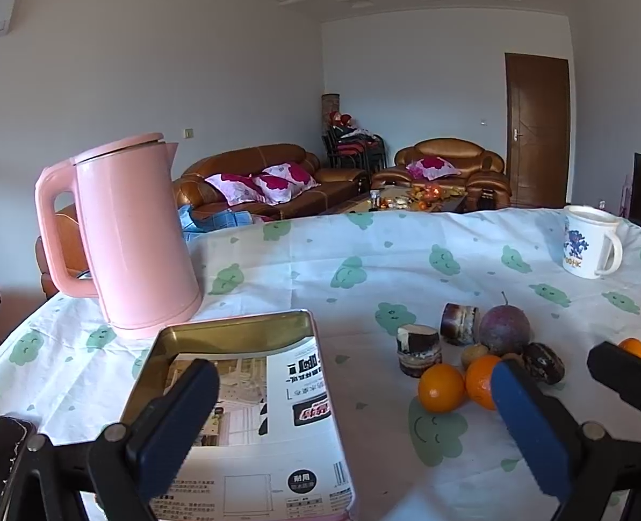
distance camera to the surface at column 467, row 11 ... 3084 mm.
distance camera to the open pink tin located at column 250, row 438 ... 215 mm.
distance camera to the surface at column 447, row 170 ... 3268 mm.
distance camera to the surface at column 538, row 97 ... 3120 mm.
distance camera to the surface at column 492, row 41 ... 3112 mm.
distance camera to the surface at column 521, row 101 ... 3258 mm.
